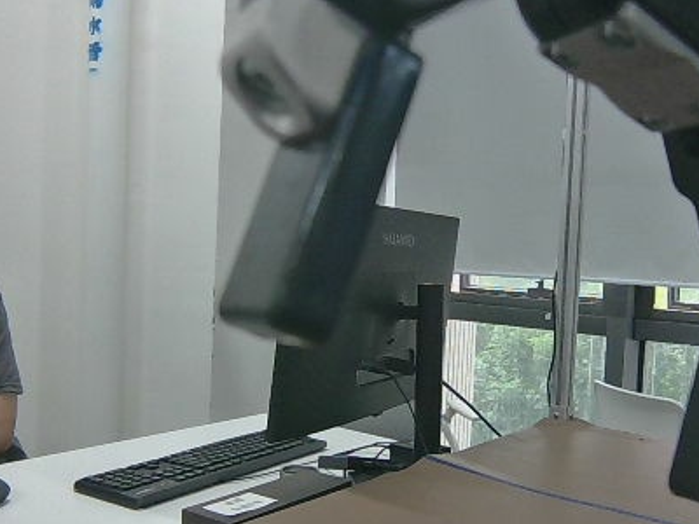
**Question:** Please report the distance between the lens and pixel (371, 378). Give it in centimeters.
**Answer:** Approx. 129.6 centimeters

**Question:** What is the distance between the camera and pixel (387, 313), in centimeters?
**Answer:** Approx. 131.8 centimeters

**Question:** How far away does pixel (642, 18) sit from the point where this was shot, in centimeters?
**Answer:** Approx. 17.8 centimeters

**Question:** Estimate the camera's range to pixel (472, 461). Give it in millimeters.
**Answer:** Approx. 1164 millimeters

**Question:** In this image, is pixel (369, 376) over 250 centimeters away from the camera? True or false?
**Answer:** False

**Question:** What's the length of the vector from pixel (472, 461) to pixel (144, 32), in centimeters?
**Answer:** Approx. 202.4 centimeters

